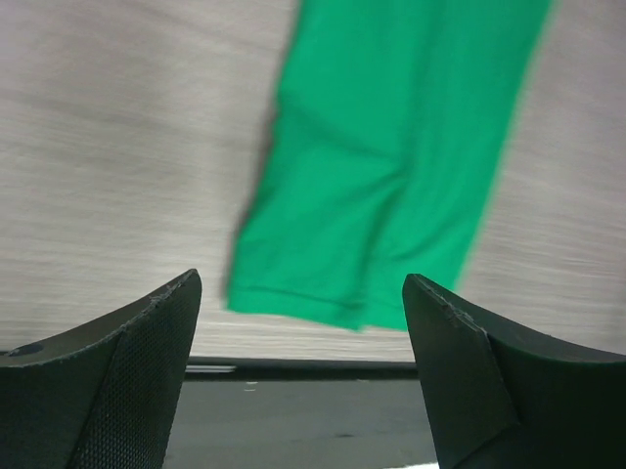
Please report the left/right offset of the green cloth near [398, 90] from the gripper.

Centering the tool tip on the green cloth calls for a sideways translation of 6.9 centimeters right.

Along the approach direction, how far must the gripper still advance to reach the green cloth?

The remaining forward travel before the fingers are even with the green cloth is 18.8 centimeters.

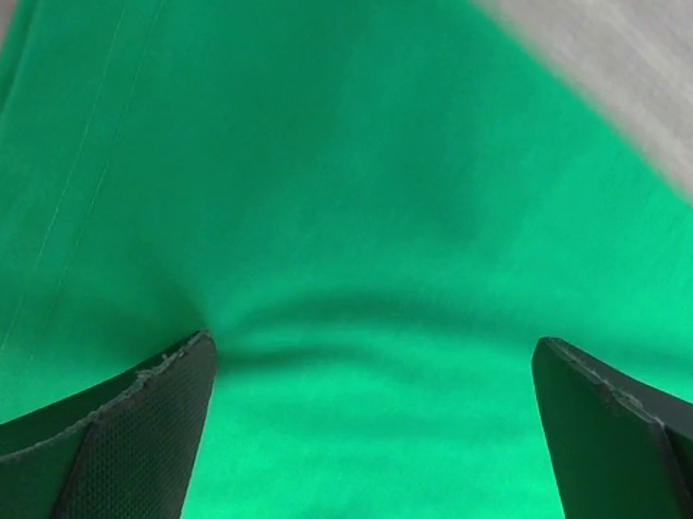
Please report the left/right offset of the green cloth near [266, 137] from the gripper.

Centering the tool tip on the green cloth calls for a sideways translation of 2.7 centimeters left.

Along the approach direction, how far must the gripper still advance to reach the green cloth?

The remaining forward travel before the fingers are even with the green cloth is 3.3 centimeters.

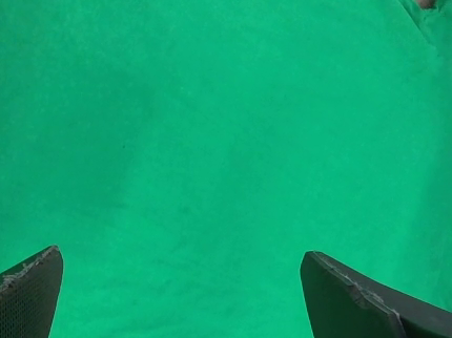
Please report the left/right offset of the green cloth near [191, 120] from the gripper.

Centering the tool tip on the green cloth calls for a sideways translation of 0.3 centimeters right.

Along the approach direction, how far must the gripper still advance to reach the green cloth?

The remaining forward travel before the fingers are even with the green cloth is 17.5 centimeters.

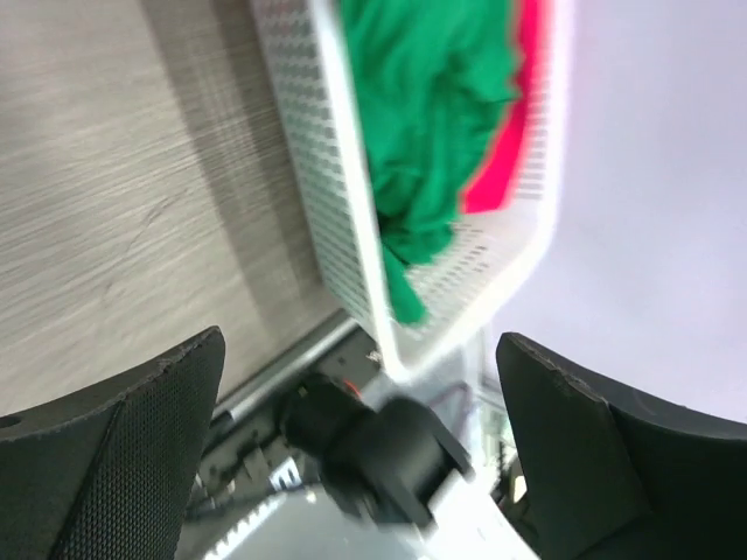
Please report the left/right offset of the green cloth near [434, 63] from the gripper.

Centering the tool tip on the green cloth calls for a sideways translation of 4.5 centimeters right.

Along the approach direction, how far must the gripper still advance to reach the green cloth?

The remaining forward travel before the fingers are even with the green cloth is 22.2 centimeters.

